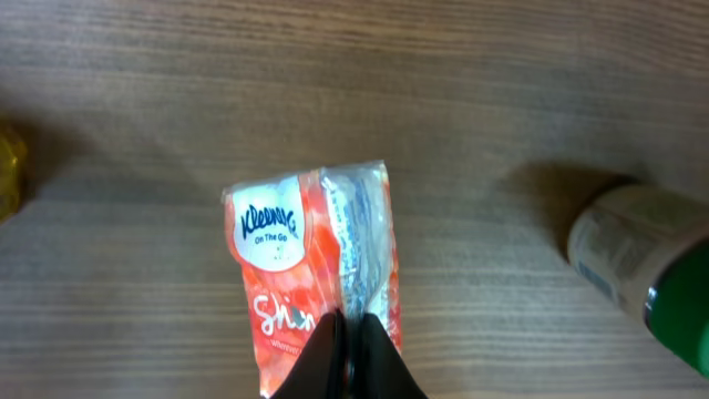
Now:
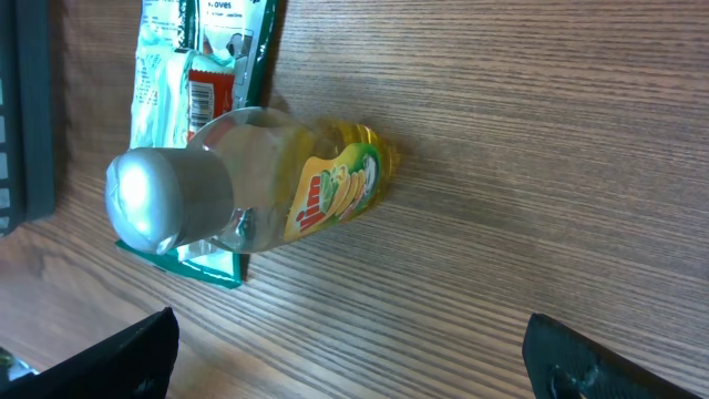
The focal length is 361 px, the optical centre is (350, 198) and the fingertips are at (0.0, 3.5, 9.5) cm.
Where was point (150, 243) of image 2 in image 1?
out of view
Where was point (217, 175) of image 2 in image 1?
out of view
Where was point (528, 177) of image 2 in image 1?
[195, 144]
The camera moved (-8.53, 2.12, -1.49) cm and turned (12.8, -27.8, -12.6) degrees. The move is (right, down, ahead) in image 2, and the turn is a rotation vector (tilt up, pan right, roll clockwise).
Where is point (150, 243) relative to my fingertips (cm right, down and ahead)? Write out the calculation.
Same point in image 1: out of view, so can't triangulate
Depth by eye ≈ 9.9 cm
Right of the camera = (x - centre x) · depth / focal length = (150 - 350) · 9.9 / 361 = -5.5 cm
Down from the camera = (y - centre y) · depth / focal length = (243 - 198) · 9.9 / 361 = 1.2 cm
From the fingertips = (right, down, depth) - fingertips = (-5.5, 1.2, 9.9) - (0.0, 3.5, 9.5) = (-5.5, -2.3, 0.4) cm
Between the fingers? no
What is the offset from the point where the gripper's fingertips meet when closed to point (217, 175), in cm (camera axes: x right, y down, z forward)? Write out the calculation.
Same point in image 1: out of view, so can't triangulate
Depth by eye ≈ 11.2 cm
Right of the camera = (x - centre x) · depth / focal length = (217 - 350) · 11.2 / 361 = -4.1 cm
Down from the camera = (y - centre y) · depth / focal length = (175 - 198) · 11.2 / 361 = -0.7 cm
From the fingertips = (right, down, depth) - fingertips = (-4.1, -0.7, 11.2) - (0.0, 3.5, 9.5) = (-4.1, -4.2, 1.7) cm
Between the fingers? no
